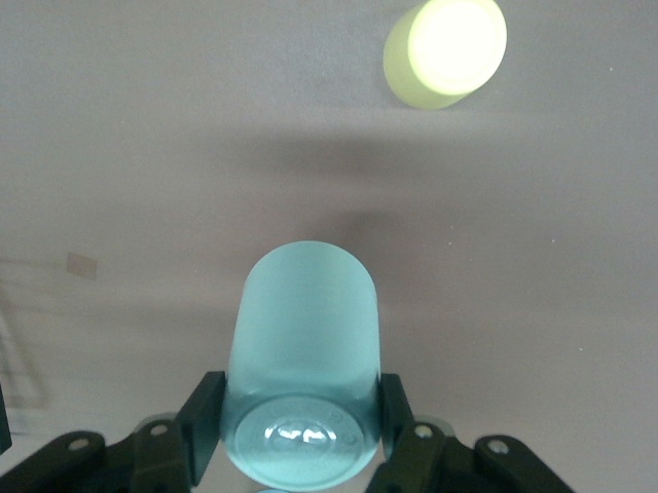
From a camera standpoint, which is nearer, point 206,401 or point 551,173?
point 206,401

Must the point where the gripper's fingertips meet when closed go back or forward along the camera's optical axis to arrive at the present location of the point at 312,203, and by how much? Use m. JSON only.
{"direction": "forward", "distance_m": 0.187}

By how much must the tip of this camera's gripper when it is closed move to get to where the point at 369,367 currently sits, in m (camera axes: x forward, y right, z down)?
(-0.024, 0.024, -0.018)

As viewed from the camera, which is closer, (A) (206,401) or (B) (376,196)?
(A) (206,401)

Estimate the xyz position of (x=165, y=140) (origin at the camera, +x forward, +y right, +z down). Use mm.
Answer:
(340, -143, -93)

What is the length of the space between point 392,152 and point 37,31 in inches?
11.87

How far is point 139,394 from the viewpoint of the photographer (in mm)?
438

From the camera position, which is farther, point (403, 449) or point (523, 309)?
point (523, 309)

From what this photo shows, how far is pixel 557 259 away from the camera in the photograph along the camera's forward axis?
0.352m

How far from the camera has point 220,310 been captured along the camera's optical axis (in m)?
0.394

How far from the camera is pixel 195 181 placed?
350mm

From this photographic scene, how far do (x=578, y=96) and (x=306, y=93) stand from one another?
212 millimetres

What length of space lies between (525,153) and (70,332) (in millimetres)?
474

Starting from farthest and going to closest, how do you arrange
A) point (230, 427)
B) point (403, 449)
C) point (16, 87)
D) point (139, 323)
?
point (139, 323) → point (16, 87) → point (230, 427) → point (403, 449)

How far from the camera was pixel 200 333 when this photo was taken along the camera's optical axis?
0.404 m

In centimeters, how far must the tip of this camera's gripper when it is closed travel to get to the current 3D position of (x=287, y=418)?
3.7

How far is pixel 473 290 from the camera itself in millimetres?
368

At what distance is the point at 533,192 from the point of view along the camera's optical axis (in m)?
0.334

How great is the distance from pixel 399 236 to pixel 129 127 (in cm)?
25.2

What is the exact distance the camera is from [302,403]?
12.4cm

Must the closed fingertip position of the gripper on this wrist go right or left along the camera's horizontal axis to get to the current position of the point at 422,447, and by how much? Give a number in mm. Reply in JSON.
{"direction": "right", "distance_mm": 35}

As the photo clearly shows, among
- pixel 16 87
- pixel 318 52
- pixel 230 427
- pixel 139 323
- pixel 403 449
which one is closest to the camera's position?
pixel 403 449

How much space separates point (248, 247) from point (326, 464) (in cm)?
25.6

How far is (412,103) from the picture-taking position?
1.008 ft

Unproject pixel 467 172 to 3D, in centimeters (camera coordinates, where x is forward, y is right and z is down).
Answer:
(33.2, 11.4, -6.4)

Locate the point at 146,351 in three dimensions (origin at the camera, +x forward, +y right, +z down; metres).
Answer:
(0.417, -0.195, 0.109)

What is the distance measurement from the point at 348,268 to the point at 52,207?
33.0cm
